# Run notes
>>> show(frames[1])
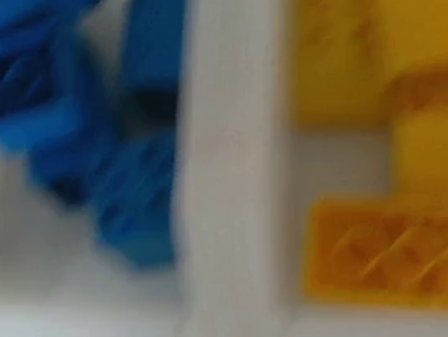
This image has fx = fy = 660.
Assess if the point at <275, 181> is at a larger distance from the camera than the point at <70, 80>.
Nope
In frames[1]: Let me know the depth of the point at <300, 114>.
Roughly 239 millimeters
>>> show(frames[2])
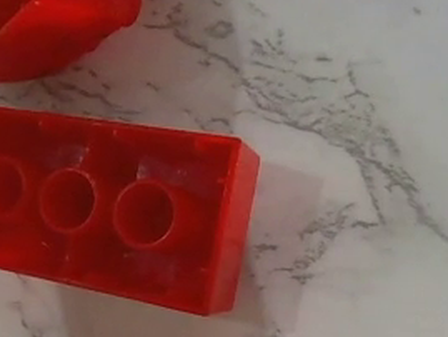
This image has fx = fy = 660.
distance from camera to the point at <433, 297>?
Roughly 125 millimeters
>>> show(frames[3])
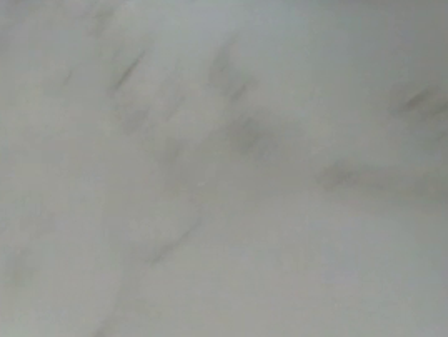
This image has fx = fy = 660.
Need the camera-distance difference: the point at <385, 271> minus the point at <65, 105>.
Roughly -36 millimeters
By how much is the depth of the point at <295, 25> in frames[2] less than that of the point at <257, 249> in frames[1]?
22 millimeters
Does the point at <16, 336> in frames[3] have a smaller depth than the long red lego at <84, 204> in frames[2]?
Nope
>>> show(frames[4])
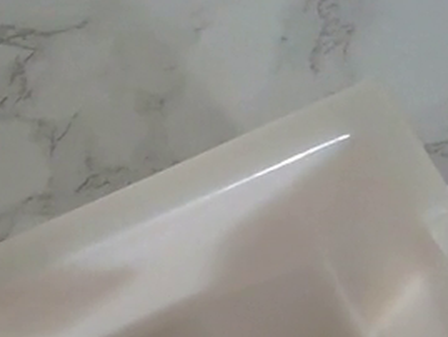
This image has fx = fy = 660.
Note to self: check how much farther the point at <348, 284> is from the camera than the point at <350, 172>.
Roughly 61 millimeters
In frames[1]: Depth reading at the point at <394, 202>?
Roughly 208 millimeters
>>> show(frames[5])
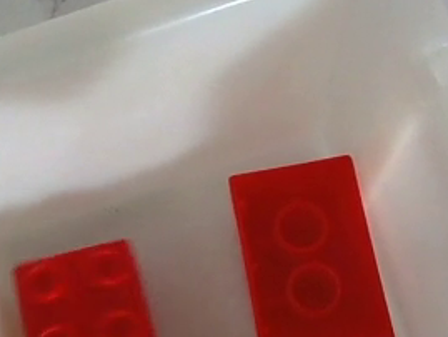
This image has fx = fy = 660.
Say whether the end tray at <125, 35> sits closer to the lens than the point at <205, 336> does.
Yep
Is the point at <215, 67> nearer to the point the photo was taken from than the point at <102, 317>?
Yep
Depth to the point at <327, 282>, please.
Roughly 156 millimeters
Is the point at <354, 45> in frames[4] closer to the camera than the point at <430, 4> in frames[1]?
Nope
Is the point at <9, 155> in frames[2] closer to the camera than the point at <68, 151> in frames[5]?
Yep
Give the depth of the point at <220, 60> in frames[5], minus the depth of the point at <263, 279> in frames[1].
-33 millimeters
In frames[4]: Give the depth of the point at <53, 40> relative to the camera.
Roughly 245 millimeters
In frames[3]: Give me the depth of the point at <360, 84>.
Roughly 215 millimeters
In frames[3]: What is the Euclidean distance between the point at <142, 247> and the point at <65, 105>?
Roughly 60 millimeters
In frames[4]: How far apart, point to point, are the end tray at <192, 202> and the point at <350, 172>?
Roughly 32 millimeters
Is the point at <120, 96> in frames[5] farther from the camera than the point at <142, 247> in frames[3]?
Nope
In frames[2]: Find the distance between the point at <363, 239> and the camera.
Roughly 130 millimeters
